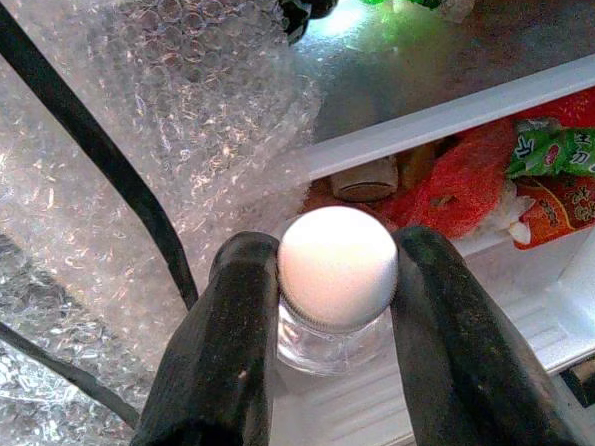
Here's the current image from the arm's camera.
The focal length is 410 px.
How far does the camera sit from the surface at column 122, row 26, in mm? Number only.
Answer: 162
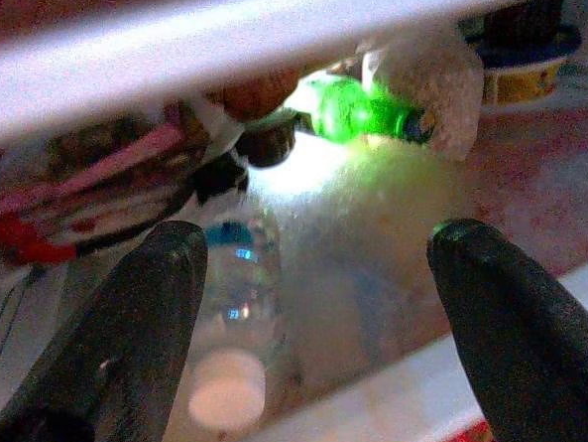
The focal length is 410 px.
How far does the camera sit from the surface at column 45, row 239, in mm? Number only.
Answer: 298
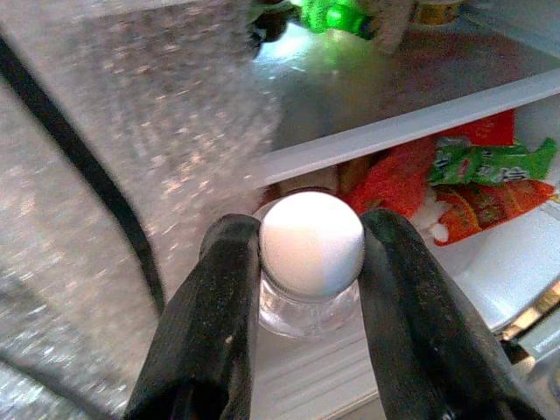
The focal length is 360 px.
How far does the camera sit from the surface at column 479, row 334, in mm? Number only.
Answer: 60
